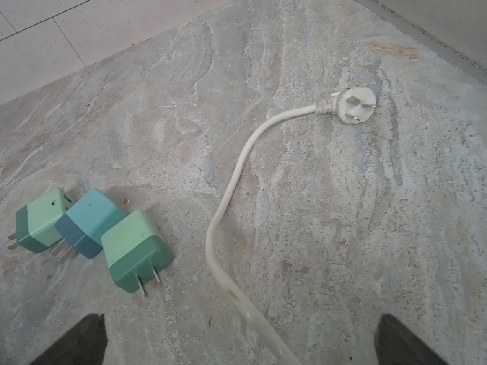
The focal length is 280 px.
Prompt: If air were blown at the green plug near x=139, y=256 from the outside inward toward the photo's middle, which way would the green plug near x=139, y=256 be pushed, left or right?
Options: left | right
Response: right

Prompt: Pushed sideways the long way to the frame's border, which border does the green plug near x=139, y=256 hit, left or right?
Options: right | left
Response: right

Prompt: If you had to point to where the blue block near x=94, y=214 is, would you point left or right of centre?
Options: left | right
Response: left

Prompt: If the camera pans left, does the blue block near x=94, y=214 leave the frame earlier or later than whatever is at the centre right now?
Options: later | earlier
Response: later

